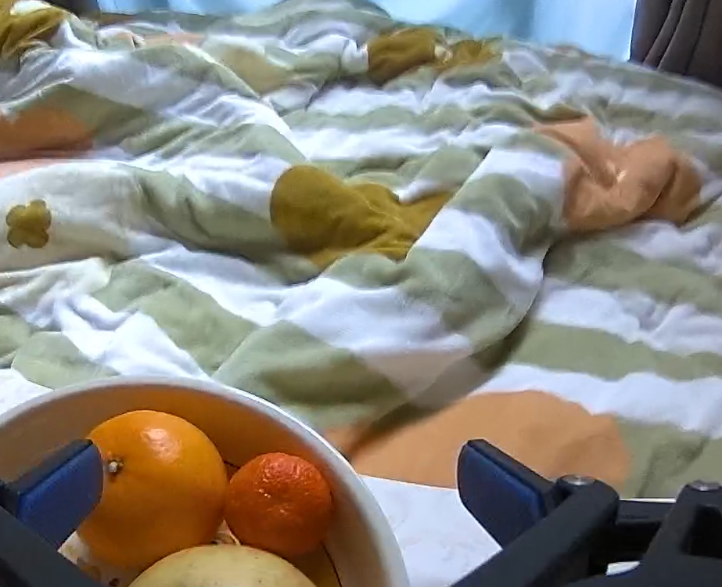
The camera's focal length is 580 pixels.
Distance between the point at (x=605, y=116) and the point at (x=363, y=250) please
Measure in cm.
48.2 cm.
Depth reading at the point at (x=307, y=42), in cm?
90.7 cm.
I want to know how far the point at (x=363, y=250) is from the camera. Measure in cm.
54.3 cm.
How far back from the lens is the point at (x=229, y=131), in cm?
69.7 cm.
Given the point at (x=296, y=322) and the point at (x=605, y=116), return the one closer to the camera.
The point at (x=296, y=322).
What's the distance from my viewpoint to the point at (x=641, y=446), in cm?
37.7 cm.
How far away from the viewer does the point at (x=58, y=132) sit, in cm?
71.2 cm.
